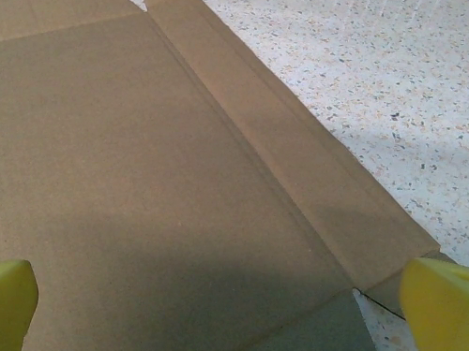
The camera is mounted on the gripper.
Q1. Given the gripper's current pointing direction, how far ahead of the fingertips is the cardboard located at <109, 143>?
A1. Roughly 12.9 cm.

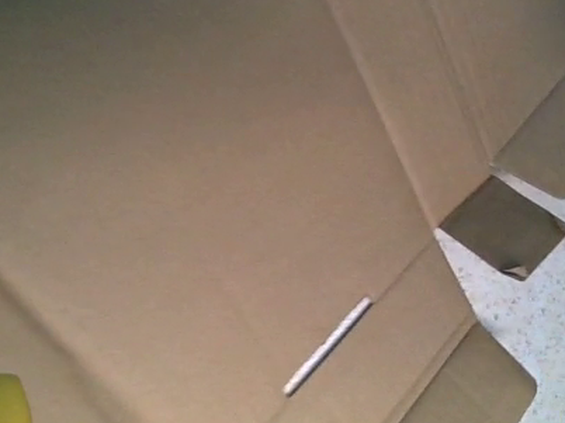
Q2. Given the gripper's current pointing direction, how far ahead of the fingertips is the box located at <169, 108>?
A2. Roughly 11.4 cm.

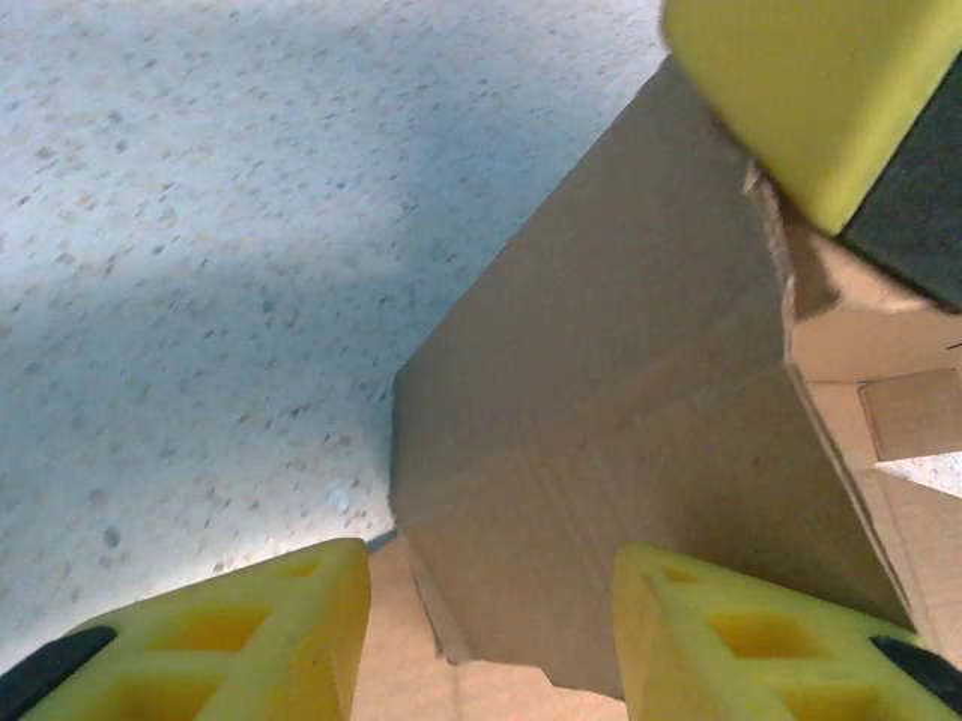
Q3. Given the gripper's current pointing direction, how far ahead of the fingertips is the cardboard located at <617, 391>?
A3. Roughly 1.7 cm.

